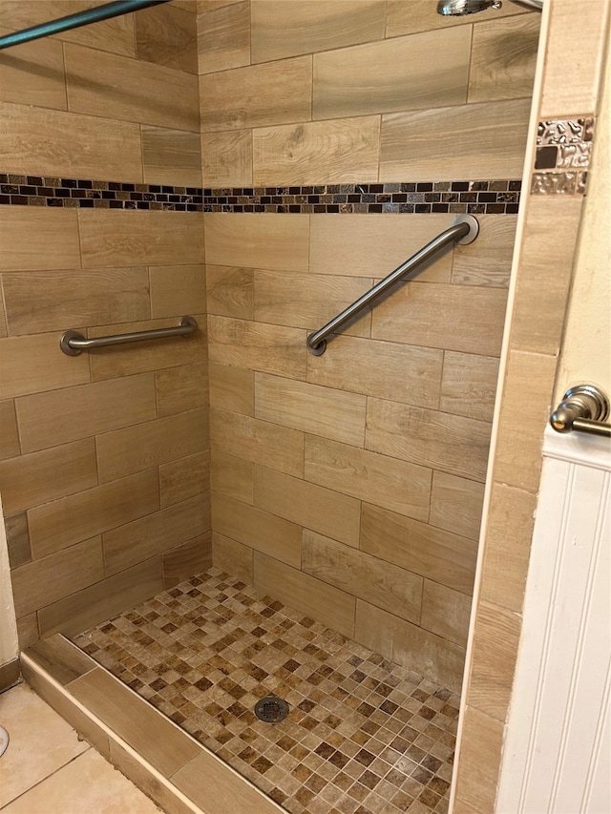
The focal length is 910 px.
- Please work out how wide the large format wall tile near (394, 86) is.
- Roughly 21cm
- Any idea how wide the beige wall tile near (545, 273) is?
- Roughly 11cm
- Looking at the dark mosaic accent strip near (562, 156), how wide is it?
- Roughly 11cm
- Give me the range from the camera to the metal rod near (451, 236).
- Roughly 265cm
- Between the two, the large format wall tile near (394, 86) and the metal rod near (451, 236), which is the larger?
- The metal rod
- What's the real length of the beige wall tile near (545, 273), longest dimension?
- Roughly 33cm
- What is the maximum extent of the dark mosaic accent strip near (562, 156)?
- Roughly 16cm
